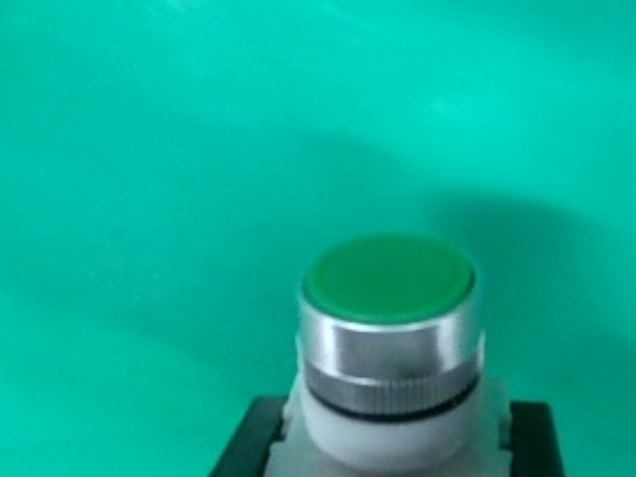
What's the depth of the green cap at (390, 277) in this frame (centimeters)?
=> 13.6
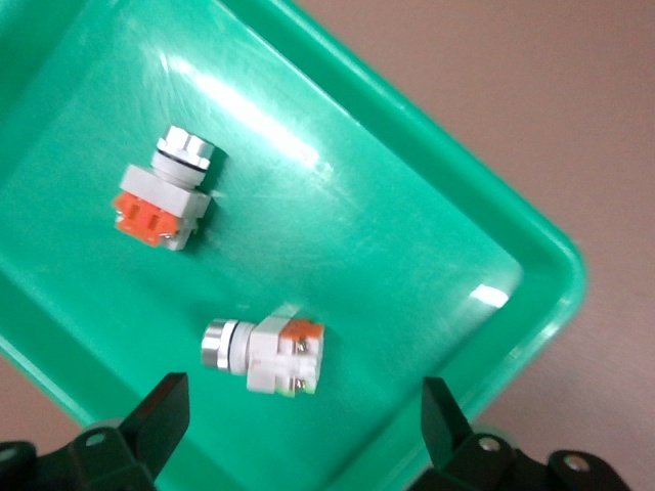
What's the depth of the spot at pixel (179, 467) in this frame (centimeters)?
=> 23.2
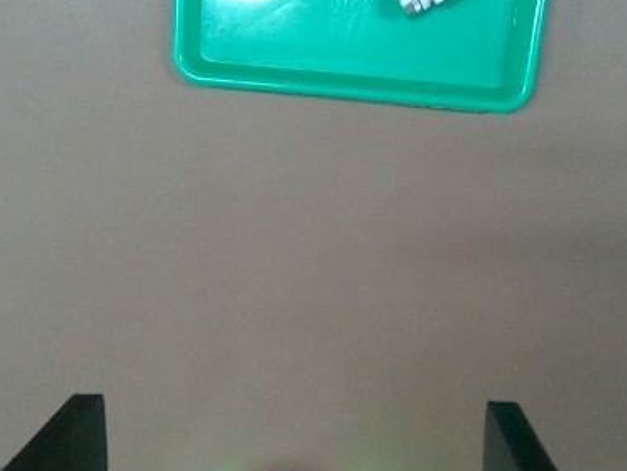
What's the depth of the green tray at (365, 92) in this frame (centimeters)?
=> 59.4
